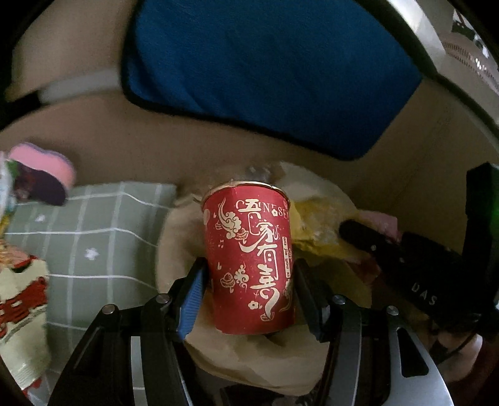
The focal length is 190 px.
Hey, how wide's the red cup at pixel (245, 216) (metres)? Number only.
0.048

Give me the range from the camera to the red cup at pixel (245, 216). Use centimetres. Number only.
10.3

